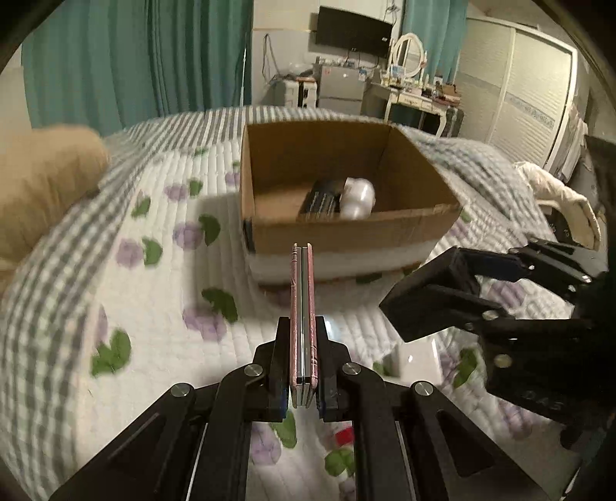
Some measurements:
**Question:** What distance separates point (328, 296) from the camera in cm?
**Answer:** ~26.2 centimeters

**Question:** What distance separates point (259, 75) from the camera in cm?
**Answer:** ~162.6 centimeters

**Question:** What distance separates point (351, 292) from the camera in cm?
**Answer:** ~26.7 centimeters

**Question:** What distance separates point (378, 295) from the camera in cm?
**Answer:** ~26.6 centimeters

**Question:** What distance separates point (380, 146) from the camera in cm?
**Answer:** ~32.1 centimeters

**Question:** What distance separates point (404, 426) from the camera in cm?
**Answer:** ~6.2 centimeters

